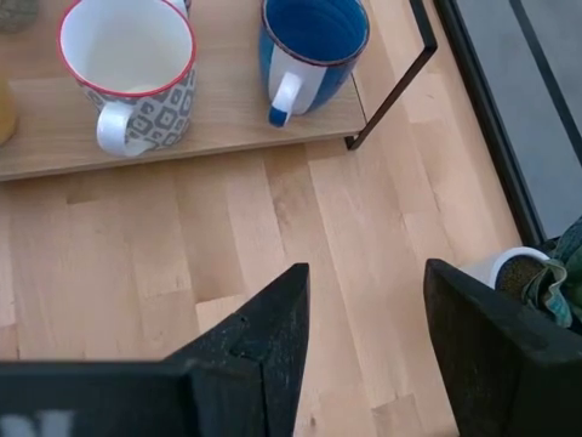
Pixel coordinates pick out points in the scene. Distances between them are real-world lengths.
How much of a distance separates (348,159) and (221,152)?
14.3cm

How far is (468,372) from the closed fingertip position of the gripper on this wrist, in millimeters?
37

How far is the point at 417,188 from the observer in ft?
1.443

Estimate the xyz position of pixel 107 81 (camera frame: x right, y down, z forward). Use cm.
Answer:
(-12.2, -9.1, 27.3)

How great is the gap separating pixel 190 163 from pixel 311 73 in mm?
163

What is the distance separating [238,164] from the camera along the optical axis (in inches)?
16.25

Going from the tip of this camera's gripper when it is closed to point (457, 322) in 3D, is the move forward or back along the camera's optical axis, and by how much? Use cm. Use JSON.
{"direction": "back", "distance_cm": 2.8}

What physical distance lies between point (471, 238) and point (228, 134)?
28.7 cm

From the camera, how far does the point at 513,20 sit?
6.389ft

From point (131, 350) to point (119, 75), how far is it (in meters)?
0.219

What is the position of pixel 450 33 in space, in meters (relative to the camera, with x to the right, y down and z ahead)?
(0.220, -0.255, 0.518)

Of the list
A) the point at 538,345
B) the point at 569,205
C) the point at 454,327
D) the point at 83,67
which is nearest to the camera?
the point at 538,345

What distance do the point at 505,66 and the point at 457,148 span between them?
1.716 m

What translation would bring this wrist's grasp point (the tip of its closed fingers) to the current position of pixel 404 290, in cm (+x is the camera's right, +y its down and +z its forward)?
(9.7, 5.7, 29.1)

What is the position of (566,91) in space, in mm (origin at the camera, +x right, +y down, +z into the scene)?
(1372, -631, 1815)

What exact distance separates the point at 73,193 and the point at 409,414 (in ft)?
1.224

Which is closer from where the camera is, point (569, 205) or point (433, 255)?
point (433, 255)

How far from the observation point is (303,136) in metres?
0.388

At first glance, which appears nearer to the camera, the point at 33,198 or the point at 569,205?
the point at 33,198

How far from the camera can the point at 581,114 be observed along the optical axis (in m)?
1.773

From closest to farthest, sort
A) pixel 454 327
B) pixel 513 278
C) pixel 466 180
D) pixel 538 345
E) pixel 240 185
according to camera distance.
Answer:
pixel 538 345 < pixel 454 327 < pixel 513 278 < pixel 240 185 < pixel 466 180

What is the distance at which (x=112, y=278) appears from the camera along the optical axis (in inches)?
14.17

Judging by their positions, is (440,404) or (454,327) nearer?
(454,327)

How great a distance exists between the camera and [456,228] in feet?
1.416

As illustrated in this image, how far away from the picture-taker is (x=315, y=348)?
14.49 inches

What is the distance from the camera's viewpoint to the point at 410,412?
1.189ft

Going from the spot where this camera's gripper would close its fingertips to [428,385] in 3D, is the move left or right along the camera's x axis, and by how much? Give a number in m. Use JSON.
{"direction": "right", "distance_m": 0.114}
